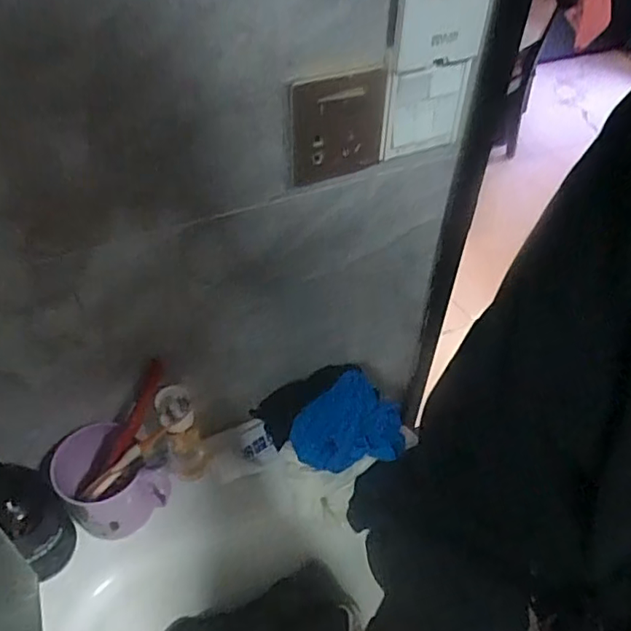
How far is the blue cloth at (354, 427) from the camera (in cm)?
62.9
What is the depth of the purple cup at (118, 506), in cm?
58.6
